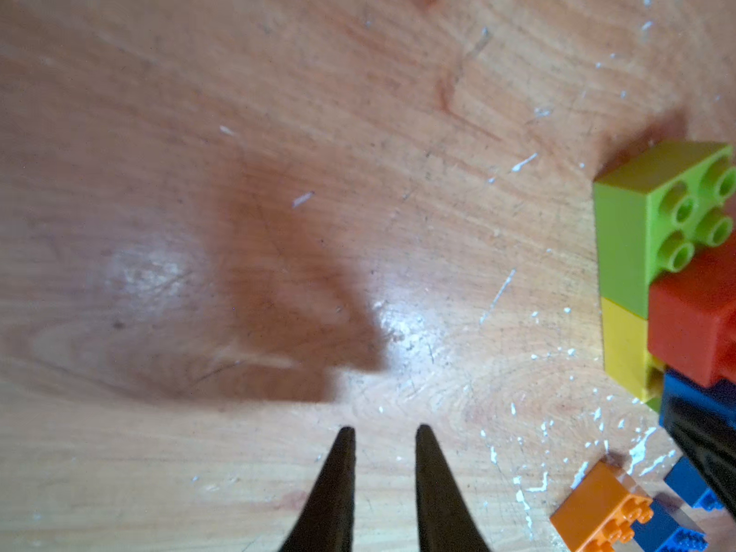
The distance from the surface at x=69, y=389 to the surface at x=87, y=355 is 1.1 cm.
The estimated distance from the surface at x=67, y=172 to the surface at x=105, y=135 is 1.1 cm.
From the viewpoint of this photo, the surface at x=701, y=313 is 9.2 cm away.
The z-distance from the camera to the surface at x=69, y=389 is 8.4 cm.
